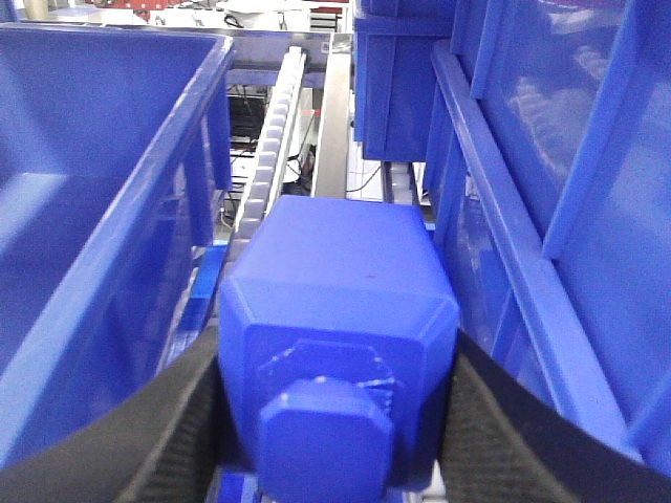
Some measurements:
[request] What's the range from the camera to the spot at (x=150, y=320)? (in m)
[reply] Looks like 0.364 metres.
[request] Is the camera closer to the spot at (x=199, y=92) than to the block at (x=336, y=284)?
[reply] no
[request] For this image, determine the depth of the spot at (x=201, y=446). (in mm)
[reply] I'd estimate 93 millimetres.
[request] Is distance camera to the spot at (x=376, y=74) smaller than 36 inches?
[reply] yes
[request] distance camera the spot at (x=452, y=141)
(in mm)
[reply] Looks like 456 millimetres.
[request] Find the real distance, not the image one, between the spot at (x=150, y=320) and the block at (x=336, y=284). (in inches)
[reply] 11.8 inches
